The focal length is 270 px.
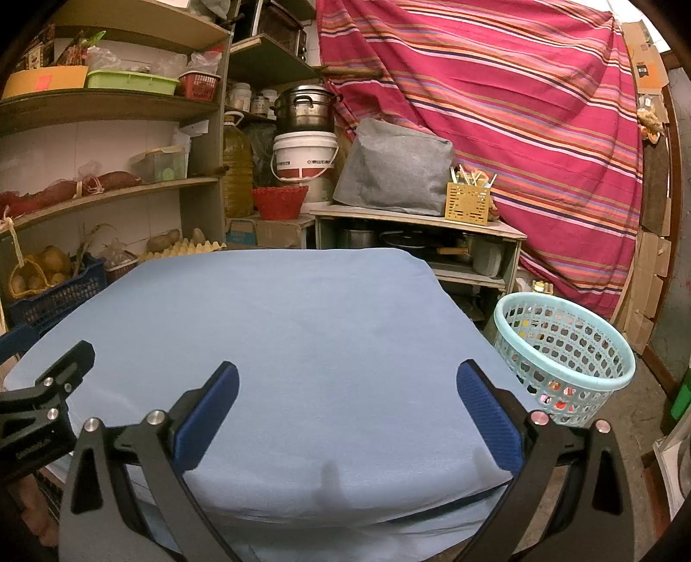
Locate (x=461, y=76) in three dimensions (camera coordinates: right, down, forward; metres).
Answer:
(0.537, -0.971, 0.872)

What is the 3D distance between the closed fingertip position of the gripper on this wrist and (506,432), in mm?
83

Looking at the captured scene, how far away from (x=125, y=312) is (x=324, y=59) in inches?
58.39

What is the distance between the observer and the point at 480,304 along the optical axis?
1121mm

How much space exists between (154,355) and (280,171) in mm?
1043

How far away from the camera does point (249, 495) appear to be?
0.128m

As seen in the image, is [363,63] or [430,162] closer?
[430,162]

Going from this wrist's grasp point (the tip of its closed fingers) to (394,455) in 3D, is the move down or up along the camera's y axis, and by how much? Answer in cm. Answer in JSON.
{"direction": "down", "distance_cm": 8.9}

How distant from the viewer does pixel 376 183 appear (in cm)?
97.5

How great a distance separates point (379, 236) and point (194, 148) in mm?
853

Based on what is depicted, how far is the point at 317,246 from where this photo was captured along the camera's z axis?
1002mm

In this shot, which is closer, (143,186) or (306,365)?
(306,365)

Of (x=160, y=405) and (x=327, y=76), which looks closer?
(x=160, y=405)

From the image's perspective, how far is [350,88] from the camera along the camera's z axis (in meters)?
1.089

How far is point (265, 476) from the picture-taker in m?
0.143

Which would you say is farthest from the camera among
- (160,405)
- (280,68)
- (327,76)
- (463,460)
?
(327,76)

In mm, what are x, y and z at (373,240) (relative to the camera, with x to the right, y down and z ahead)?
(108, -173, 1048)

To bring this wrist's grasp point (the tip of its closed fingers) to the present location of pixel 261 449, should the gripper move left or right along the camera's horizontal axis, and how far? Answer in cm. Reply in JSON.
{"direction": "left", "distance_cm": 6.5}

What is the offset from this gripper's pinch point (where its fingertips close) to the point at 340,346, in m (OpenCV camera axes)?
(-0.009, 0.034, 0.167)

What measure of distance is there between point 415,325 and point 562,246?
1.190 m

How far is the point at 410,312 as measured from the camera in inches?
14.55

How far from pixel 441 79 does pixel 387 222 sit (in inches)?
30.17

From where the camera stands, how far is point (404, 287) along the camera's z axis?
454mm

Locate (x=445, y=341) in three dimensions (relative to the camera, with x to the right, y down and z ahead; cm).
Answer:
(11.8, 6.9, 29.9)

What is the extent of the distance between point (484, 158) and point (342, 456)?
48.32 inches

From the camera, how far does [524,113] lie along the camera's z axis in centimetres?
84.5

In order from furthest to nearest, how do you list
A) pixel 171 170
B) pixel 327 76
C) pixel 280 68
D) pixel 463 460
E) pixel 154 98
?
1. pixel 327 76
2. pixel 280 68
3. pixel 171 170
4. pixel 154 98
5. pixel 463 460
